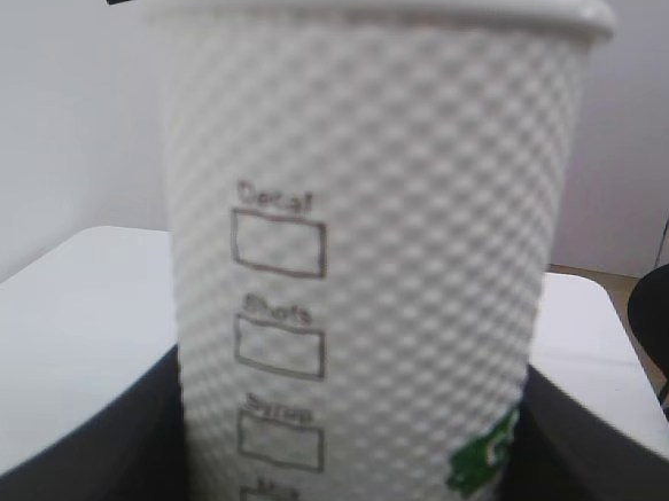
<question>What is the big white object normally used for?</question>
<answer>It is normally used for holding drinks such as coffee.</answer>
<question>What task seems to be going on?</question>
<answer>Gripping a cup</answer>
<question>How far off is point (546, 299) from whoever took this picture (centimetres)?</question>
<answer>55.6</answer>
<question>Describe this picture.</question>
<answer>A close-up of a white cup with printed checkboxes and a bit of green, in front of a white surface and a grey wall, with dark blurry shapes on either side of it.</answer>
<question>What distance separates point (620, 111) from the camera (centimetres)?</question>
<answer>143.9</answer>
<question>Let me know the depth of the cup at (366, 267). (in centimetres)</question>
<answer>6.9</answer>
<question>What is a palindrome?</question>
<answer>A palindrome is a word or phrase that reads the same forwards and backwards.</answer>
<question>Which is more close to camera, point (566, 486) or point (654, 108)?</question>
<answer>point (566, 486)</answer>
